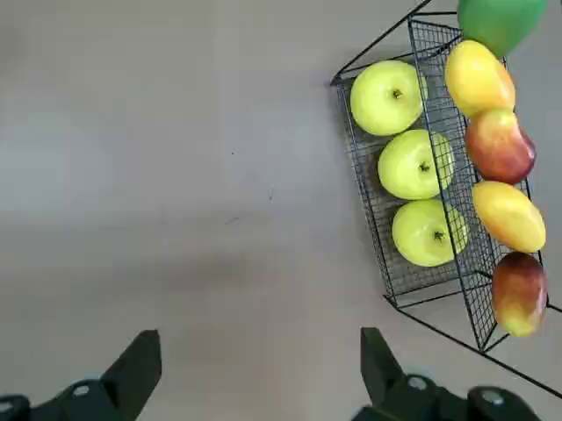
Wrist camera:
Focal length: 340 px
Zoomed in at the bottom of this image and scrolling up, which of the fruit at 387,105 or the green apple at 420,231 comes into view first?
the green apple
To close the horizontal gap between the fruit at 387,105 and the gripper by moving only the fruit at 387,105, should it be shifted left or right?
left
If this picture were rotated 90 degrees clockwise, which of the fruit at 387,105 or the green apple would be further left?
the green apple
